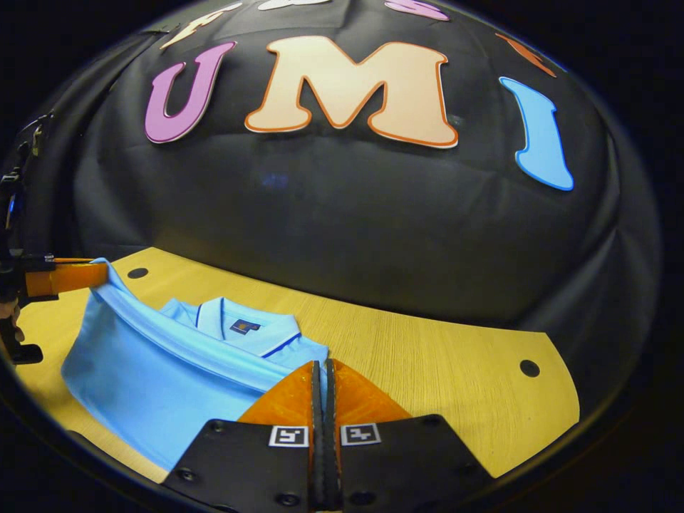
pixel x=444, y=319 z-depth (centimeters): 42.3
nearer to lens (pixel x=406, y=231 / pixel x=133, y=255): pixel x=406, y=231
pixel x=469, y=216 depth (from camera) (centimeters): 33.7
